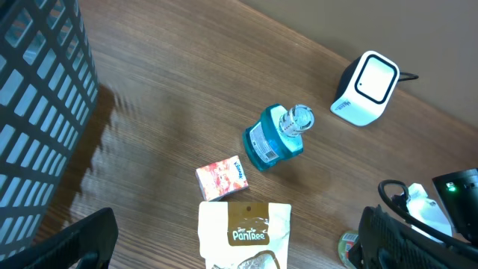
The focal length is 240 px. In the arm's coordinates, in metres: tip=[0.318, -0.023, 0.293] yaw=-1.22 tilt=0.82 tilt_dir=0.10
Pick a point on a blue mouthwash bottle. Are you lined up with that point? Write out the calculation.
Blue mouthwash bottle: pixel (271, 137)
Spot straight below the gripper: (186, 217)
Error right in the image: about 0.094 m
Error up in the image: about 0.103 m
Image right, in the arm's axes = (cos(yaw), sin(yaw)) = (cos(-1.22), sin(-1.22)) = (0.344, -0.939)
Image up, in the arm's axes = (-sin(yaw), cos(yaw)) = (0.939, 0.344)
Move = error right * image right + error up * image up = 0.094 * (0.344, -0.939) + 0.103 * (0.939, 0.344) = (0.129, -0.053) m
New position = tip + move = (0.318, -0.023) + (0.129, -0.053) = (0.447, -0.076) m
Length of the move = sqrt(0.129^2 + (-0.053)^2) = 0.139 m
Lined up (within 0.02 m)? 0.139 >= 0.02, so no
